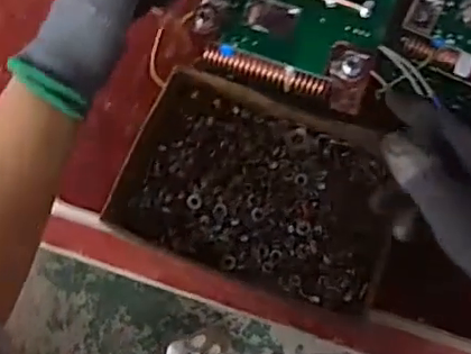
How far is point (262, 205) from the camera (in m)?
0.481
